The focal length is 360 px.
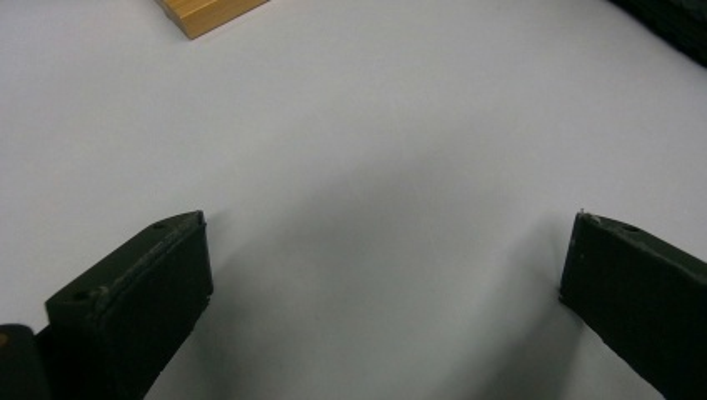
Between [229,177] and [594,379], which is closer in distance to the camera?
[594,379]

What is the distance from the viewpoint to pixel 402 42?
0.473 ft

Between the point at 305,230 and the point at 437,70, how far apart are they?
0.08 metres

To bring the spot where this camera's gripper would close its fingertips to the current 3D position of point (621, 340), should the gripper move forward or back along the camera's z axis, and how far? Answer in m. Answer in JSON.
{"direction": "back", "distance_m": 0.043}

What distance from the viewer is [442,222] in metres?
0.11

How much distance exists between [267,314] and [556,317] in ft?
0.27

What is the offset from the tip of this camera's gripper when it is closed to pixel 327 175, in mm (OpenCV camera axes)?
(-18, -15, 5)

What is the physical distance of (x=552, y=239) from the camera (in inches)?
4.34

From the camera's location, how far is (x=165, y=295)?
68 mm

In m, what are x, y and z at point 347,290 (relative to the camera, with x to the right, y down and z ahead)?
(-0.002, 0.026, 0.103)

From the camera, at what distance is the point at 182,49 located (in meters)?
0.14

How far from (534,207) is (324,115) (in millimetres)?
76

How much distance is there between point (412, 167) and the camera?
121 mm

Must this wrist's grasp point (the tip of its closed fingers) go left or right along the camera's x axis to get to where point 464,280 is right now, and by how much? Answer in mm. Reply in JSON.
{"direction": "right", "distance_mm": 23}

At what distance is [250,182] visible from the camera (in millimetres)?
118

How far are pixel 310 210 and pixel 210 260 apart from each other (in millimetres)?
33

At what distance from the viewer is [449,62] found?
0.460ft

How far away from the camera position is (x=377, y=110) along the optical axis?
0.426 ft

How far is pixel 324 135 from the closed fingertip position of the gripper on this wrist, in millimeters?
38

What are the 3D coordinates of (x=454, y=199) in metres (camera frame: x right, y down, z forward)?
(0.032, 0.000, 0.114)

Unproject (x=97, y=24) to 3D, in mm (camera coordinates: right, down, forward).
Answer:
(-108, -75, 152)

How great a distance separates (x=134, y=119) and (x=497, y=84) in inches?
5.27

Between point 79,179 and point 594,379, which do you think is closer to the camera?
point 594,379

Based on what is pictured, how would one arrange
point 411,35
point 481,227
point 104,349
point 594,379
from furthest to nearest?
point 411,35 → point 481,227 → point 594,379 → point 104,349

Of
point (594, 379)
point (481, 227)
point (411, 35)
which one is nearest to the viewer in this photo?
point (594, 379)

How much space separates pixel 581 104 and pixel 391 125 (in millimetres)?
71
